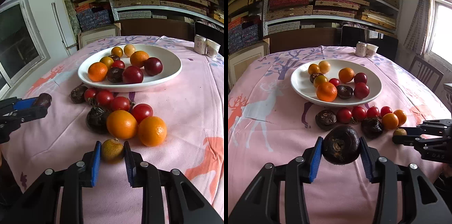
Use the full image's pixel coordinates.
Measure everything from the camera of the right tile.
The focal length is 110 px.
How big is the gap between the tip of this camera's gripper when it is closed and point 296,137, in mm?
90

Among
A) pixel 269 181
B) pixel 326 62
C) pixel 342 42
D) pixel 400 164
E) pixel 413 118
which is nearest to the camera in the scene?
pixel 269 181

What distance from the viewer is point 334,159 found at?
0.100 m

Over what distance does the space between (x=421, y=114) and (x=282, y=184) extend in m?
0.389

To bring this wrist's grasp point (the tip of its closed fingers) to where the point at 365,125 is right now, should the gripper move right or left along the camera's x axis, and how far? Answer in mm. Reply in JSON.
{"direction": "right", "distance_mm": 45}

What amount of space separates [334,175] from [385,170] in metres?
0.102

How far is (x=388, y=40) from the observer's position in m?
1.187

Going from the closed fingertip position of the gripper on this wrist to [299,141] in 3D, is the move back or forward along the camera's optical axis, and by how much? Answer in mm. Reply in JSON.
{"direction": "forward", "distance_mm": 39}

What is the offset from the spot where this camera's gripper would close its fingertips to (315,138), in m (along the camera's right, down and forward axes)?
(-0.044, 0.010, 0.048)

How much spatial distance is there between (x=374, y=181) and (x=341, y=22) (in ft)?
5.259

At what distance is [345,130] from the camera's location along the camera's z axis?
0.113 meters

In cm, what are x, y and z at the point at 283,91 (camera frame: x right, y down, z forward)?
(-15.8, -5.9, 26.1)

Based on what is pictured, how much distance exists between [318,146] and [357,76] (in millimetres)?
237

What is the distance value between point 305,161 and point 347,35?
1358 mm

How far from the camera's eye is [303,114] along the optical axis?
0.214 m

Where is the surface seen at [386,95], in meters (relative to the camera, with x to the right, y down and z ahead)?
(0.142, -0.051, 0.302)

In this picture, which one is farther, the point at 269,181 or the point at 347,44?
the point at 347,44

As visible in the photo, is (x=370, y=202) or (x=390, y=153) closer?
(x=370, y=202)

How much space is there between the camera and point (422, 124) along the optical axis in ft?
0.571

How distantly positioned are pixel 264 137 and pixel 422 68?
1.198 metres

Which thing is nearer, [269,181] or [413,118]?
[269,181]

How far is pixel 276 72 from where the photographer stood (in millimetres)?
337

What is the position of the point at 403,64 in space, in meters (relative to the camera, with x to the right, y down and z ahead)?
(1.019, -0.759, 1.352)

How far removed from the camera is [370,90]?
0.282 m

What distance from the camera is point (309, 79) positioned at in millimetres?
300

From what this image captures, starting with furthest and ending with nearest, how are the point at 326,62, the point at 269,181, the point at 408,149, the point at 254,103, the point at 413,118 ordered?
the point at 326,62
the point at 413,118
the point at 254,103
the point at 408,149
the point at 269,181

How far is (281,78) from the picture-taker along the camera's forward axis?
12.07 inches
